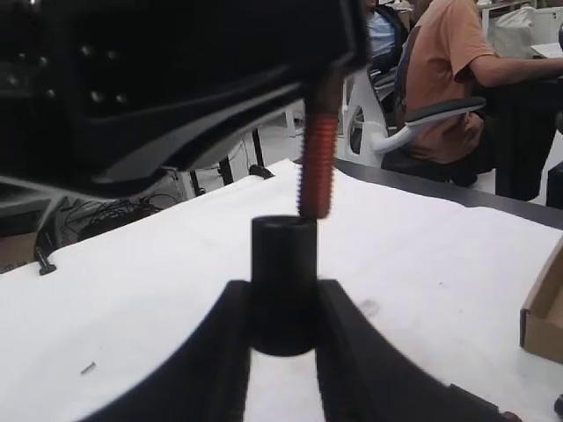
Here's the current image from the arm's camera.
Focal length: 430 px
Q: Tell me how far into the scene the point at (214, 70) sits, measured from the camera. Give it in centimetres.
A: 11.4
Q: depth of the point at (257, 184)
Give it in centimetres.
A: 78.7
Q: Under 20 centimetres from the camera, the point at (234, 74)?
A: yes
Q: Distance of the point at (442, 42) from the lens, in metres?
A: 1.346
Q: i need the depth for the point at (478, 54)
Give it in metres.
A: 1.238
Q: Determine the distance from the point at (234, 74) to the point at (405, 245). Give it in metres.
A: 0.459
